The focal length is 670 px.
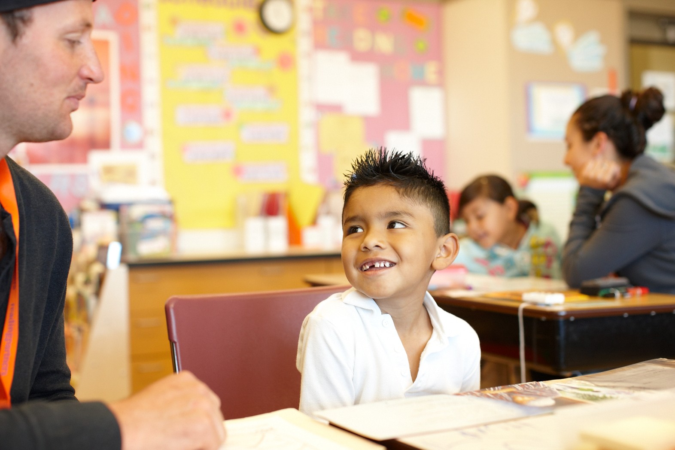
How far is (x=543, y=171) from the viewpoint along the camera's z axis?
13.3 ft

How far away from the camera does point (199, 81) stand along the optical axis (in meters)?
3.75

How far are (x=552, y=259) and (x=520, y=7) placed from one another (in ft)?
6.06

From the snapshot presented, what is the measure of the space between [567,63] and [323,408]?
365 centimetres

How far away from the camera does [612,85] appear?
4.30 meters

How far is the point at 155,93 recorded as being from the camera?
3.67 meters

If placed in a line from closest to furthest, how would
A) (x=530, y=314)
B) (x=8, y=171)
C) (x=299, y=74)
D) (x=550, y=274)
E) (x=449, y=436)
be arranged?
1. (x=449, y=436)
2. (x=8, y=171)
3. (x=530, y=314)
4. (x=550, y=274)
5. (x=299, y=74)

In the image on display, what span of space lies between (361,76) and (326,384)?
10.7ft

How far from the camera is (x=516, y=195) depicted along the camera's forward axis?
381cm

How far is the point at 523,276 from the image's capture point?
2.75 m

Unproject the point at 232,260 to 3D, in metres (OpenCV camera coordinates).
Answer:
(-0.53, 0.18, 3.34)

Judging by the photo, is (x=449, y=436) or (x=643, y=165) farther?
(x=643, y=165)

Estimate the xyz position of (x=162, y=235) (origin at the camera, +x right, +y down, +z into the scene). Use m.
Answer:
(-0.88, 0.05, 3.35)

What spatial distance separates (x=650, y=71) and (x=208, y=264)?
3.26 m

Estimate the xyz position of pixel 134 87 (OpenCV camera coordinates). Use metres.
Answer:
(-1.10, -0.75, 3.62)

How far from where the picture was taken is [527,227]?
9.41 ft

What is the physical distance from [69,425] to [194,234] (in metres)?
3.18

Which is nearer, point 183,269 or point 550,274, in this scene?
point 550,274

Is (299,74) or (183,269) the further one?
(299,74)

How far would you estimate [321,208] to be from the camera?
3951 millimetres

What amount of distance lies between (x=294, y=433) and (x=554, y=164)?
3711 mm

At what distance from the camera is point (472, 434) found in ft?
2.25

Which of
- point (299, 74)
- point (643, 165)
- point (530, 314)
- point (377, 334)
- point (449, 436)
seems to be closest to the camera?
point (449, 436)
